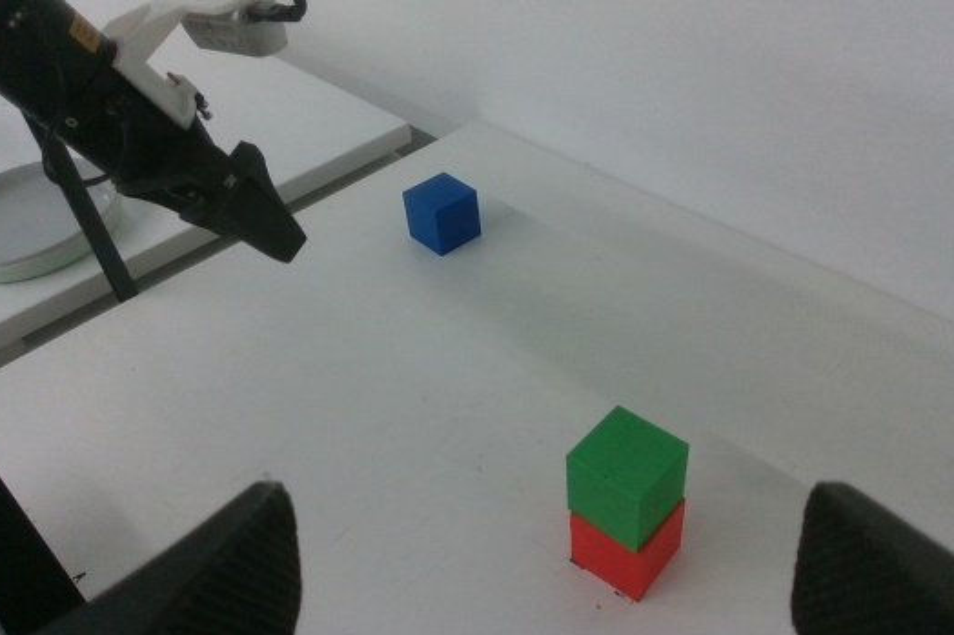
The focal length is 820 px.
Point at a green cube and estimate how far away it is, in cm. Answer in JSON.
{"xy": [630, 457], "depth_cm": 45.6}
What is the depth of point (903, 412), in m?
0.618
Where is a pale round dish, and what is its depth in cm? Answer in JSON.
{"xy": [2, 235], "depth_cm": 82.1}
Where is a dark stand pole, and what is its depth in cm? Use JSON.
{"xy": [115, 272], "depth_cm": 73.3}
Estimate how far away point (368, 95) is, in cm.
111.8
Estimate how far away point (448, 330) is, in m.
0.704
